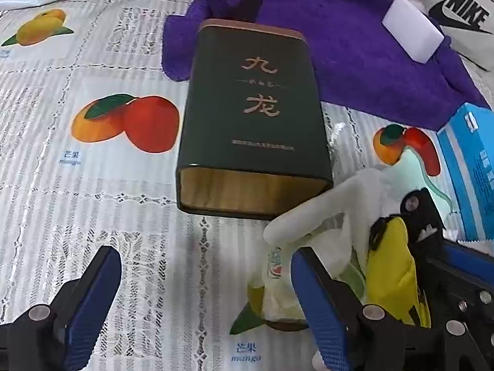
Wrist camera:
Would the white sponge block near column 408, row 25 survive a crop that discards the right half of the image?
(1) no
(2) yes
(1)
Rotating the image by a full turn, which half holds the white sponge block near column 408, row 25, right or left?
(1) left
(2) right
(2)
